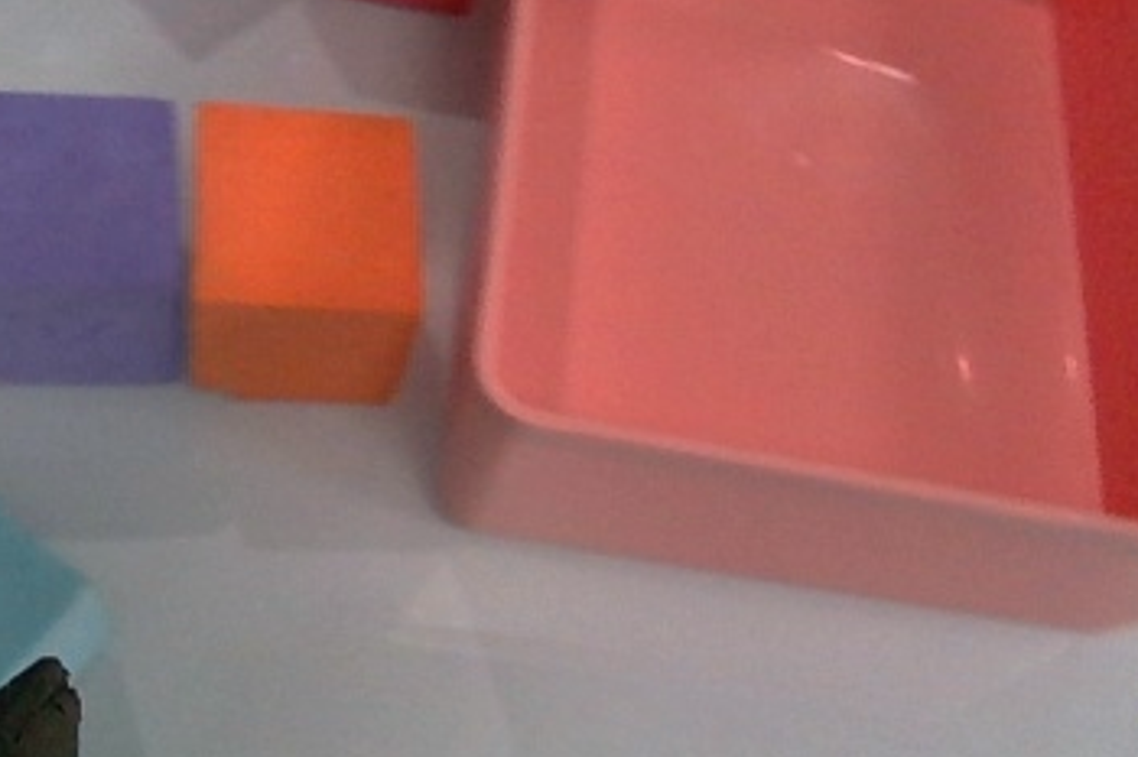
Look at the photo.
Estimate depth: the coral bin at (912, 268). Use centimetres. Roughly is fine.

about 46 cm

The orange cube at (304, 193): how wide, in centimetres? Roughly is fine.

about 6 cm

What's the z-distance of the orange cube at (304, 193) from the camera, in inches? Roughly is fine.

about 13 in

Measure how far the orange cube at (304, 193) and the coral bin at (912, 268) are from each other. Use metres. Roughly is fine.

about 0.23 m

